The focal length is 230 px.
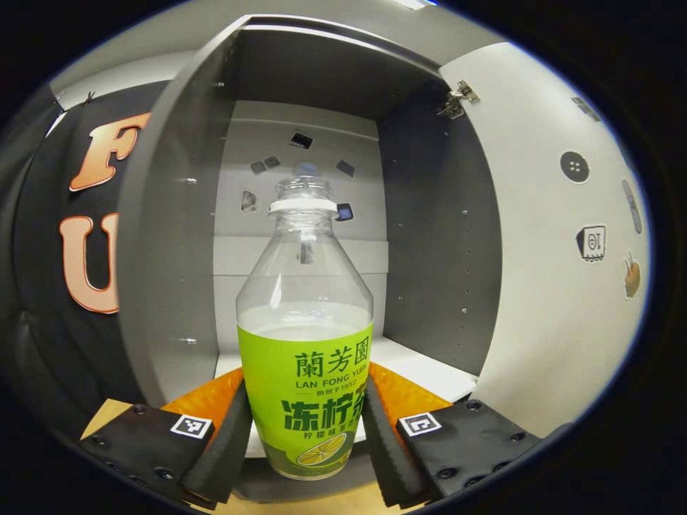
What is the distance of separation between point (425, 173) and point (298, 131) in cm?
28.4

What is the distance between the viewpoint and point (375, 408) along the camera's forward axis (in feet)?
0.277

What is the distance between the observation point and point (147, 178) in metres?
0.086

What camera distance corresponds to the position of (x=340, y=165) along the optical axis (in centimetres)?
45.1

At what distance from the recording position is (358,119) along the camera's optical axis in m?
0.482

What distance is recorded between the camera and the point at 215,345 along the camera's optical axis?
1.057 feet

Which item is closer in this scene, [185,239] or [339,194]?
[185,239]

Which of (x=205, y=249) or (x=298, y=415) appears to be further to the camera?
(x=205, y=249)

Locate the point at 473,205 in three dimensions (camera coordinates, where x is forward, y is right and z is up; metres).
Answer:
(0.286, 0.191, 0.083)

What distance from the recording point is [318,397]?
0.080m

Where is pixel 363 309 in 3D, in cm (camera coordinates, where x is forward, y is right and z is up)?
(9.8, 0.9, -2.6)

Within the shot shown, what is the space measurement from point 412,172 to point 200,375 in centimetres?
49.3

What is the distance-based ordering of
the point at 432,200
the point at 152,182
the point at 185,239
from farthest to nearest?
the point at 432,200 → the point at 185,239 → the point at 152,182

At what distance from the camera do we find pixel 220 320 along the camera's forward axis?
0.360m

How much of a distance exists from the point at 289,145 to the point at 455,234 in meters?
0.370

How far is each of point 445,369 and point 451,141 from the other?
1.336 feet

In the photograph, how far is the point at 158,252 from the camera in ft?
0.378

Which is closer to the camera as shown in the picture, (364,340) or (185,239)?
(364,340)

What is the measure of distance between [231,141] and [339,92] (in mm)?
266

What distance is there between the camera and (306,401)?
0.258 ft

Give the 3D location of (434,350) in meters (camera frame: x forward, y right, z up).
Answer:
(0.342, 0.163, -0.176)

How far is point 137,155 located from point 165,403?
0.179 metres

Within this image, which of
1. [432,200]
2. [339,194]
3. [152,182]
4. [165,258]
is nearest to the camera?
[152,182]
